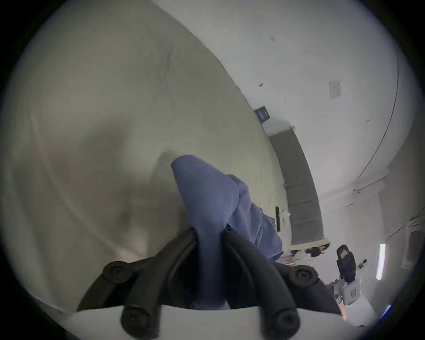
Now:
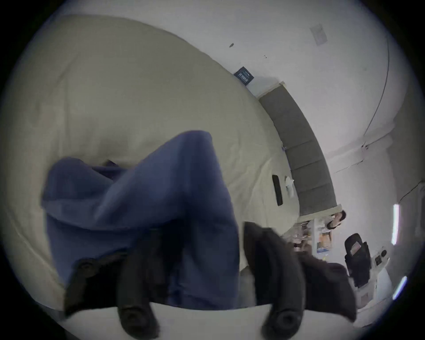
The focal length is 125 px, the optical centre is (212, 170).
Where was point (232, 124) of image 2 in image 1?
[256, 161]
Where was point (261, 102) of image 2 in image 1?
[270, 140]
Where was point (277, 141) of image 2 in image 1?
[280, 179]
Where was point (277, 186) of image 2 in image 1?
[278, 216]
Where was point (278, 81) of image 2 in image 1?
[289, 124]
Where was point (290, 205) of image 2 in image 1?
[285, 234]
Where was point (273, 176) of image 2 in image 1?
[276, 207]
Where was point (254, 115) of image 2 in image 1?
[267, 154]
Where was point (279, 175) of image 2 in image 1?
[279, 208]
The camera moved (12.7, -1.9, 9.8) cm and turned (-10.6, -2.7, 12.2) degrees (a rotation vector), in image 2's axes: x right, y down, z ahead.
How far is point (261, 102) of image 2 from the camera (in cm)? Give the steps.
Same point in image 1: (270, 140)
Lens distortion: too large to triangulate
Depth: about 103.8 cm
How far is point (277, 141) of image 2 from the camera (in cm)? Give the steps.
Same point in image 1: (280, 179)
Lens distortion: too large to triangulate
Depth: about 78.3 cm
